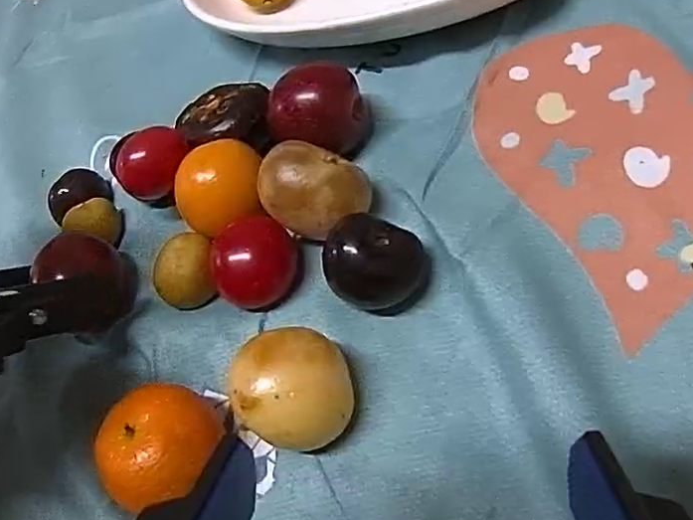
If the yellow fruit at (292, 387) is towed to the left on screen, is it being pulled toward the orange mandarin at (158, 444)?
yes
Passing an item from the spot of the orange mandarin at (158, 444) to the spot of the yellow fruit at (292, 387), which image direction does it move: right or left?
right
